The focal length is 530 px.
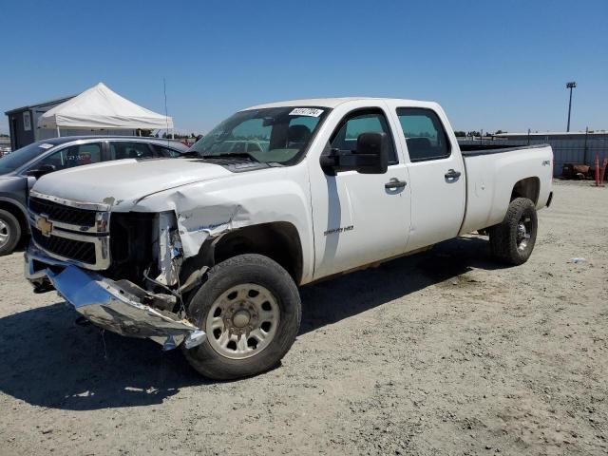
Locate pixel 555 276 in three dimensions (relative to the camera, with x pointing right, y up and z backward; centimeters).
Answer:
(299, -58, -628)

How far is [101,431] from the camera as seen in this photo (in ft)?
10.3

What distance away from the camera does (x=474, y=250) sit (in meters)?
7.76

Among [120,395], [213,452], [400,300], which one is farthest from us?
[400,300]

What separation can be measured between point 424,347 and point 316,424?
57.4 inches

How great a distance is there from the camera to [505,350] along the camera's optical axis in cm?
423

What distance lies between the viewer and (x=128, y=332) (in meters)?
3.22

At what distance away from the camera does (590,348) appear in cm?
425

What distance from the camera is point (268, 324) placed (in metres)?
3.87

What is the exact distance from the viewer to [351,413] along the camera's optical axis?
10.9 feet

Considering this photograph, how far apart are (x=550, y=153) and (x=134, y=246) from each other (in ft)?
19.3

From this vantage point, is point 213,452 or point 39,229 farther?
point 39,229

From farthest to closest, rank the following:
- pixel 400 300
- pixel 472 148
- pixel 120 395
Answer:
1. pixel 472 148
2. pixel 400 300
3. pixel 120 395

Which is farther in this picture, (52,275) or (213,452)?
(52,275)

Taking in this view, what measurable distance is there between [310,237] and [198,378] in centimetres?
131

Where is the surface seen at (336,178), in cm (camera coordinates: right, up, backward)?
(26, 40, -422)

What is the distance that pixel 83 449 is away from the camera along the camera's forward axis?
296 cm

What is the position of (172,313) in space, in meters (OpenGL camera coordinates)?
(-0.82, -0.53, -3.29)

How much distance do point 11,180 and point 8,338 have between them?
12.7ft

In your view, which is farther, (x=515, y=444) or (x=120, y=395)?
(x=120, y=395)

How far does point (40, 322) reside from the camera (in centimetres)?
486

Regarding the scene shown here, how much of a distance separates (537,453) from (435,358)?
1.26 metres

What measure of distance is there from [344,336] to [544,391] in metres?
1.63
